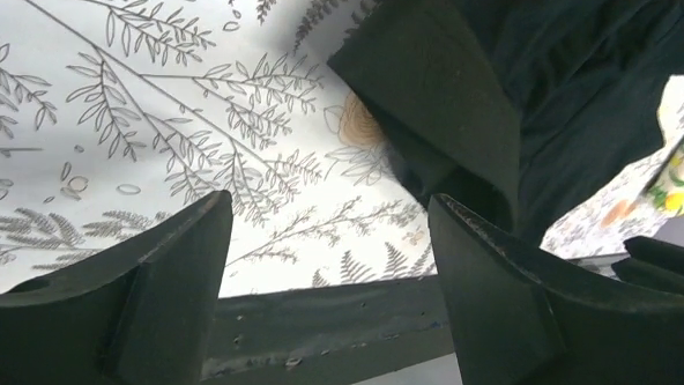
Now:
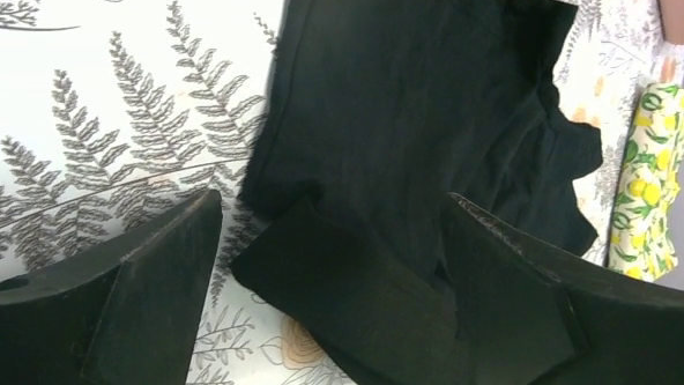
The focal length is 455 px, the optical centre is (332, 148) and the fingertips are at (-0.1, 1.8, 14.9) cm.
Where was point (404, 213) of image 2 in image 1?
[497, 29]
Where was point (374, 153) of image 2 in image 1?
out of view
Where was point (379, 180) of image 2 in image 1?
out of view
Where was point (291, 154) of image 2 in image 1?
out of view
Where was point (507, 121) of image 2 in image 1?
out of view
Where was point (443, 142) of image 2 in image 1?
out of view
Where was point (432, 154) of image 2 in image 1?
out of view
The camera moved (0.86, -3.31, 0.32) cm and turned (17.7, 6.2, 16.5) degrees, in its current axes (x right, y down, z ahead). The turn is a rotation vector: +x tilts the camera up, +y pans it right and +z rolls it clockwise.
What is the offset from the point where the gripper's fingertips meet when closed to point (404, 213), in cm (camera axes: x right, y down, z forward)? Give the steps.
Same point in image 1: (497, 29)
Lens distortion: small
Without the rotation = (497, 29) rotated by (-17.7, -6.2, -16.5) degrees = (420, 140)
Shift in y = 140 - 213 = -73 px
Pixels from centre = 140 - 148 = -8 px
Depth = (focal length * move down - pixels from centre * move ahead) / shift = (455 * (-3.31) - (-8) * 0.32) / (-73) = (-1506.05 - (-2.56)) / (-73) = -1503.49 / (-73) = 20.6 cm
Right of the camera = (x - centre x) * depth / focal length = (404 - 332) * 20.6 / 455 = 3.3 cm
Down from the camera = (y - centre y) * depth / focal length = (213 - 148) * 20.6 / 455 = 2.9 cm
From the fingertips = (right, down, depth) - fingertips = (3.3, 2.9, 20.6) - (-0.1, 1.8, 14.9) = (3.4, 1.1, 5.7) cm
Would closing now pinch that exact spot? no
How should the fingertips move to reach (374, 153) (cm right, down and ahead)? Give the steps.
Same point in image 1: out of view, so can't triangulate
Depth ~ 19.1 cm
Right of the camera = (x - centre x) * depth / focal length = (374 - 332) * 19.1 / 455 = 1.8 cm
Down from the camera = (y - centre y) * depth / focal length = (153 - 148) * 19.1 / 455 = 0.2 cm
From the fingertips = (right, down, depth) - fingertips = (1.8, 0.2, 19.1) - (-0.1, 1.8, 14.9) = (1.9, -1.6, 4.2) cm
Would closing now pinch that exact spot? no
